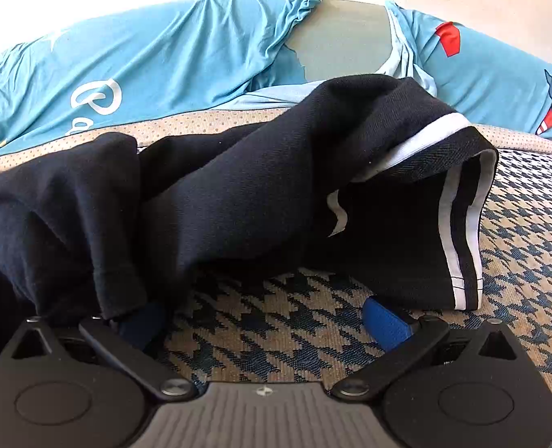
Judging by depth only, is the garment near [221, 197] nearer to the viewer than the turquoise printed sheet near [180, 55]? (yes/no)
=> Yes.
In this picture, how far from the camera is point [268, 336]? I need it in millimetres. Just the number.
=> 141
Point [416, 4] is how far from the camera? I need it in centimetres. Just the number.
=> 35.3
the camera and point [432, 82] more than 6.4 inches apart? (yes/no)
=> Yes.
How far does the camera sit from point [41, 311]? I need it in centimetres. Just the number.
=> 8.3
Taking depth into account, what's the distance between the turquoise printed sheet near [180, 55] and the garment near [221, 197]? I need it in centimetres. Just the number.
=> 29.7
